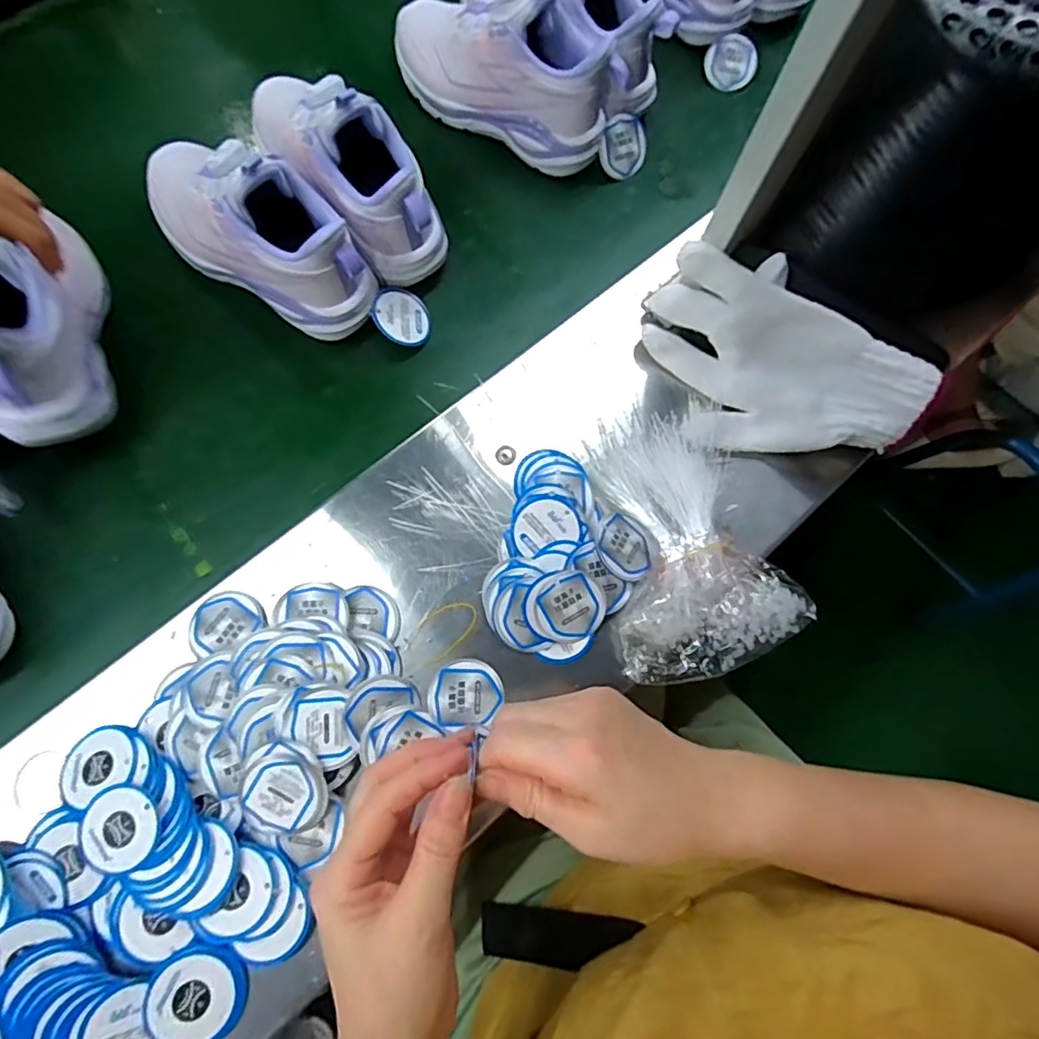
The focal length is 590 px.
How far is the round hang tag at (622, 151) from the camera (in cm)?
53.2
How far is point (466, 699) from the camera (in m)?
0.383
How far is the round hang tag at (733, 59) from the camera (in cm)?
57.5
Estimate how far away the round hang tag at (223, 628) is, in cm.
39.2
